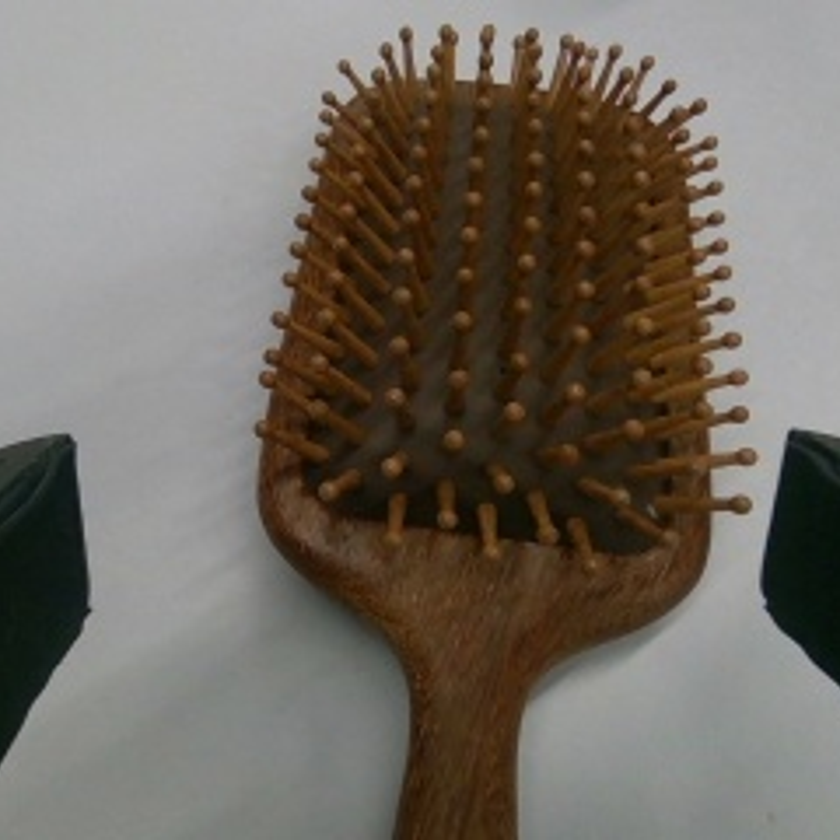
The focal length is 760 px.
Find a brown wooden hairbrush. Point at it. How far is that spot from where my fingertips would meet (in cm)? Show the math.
Where the fingertips would meet: at (408, 470), depth: about 11.4 cm
Brown wooden hairbrush: at (488, 463), depth: about 12.3 cm
Forward = object depth - fingertip depth = 12.3 - 11.4 = 0.9 cm
Right of the fingertips: about 1.4 cm
Down from the fingertips: about 0.0 cm
Straight-line distance = sqrt(forward^2 + right^2 + down^2) = sqrt(0.9^2 + 1.4^2 + 0.0^2) = 1.7 cm
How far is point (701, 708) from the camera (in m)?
0.133
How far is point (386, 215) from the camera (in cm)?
13.8
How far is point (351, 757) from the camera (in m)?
0.130
